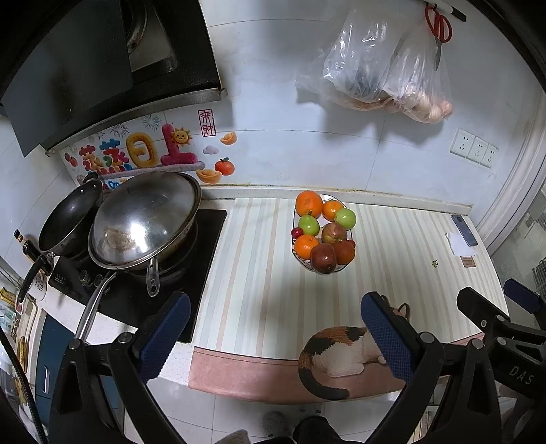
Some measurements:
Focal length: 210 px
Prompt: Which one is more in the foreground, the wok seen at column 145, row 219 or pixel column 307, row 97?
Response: Looks like the wok seen at column 145, row 219.

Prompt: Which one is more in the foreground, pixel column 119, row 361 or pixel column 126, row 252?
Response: Looks like pixel column 119, row 361.

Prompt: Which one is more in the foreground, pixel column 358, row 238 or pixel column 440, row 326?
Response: Looks like pixel column 440, row 326.

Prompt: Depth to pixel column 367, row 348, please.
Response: Maybe 36.2 cm.

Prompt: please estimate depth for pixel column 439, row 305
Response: Its depth is about 40.2 cm.

